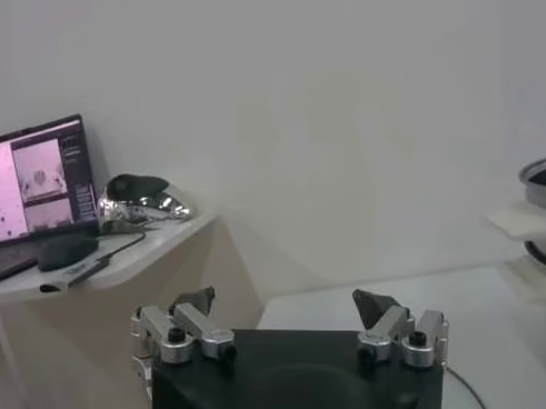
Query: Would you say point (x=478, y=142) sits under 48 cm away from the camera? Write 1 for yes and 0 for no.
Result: 0
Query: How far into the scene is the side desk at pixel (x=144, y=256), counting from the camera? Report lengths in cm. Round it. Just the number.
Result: 51
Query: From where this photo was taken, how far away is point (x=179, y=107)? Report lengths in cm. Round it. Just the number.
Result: 75
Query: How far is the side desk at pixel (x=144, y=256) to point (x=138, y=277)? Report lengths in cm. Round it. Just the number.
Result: 38
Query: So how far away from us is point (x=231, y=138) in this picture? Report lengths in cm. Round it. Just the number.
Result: 75
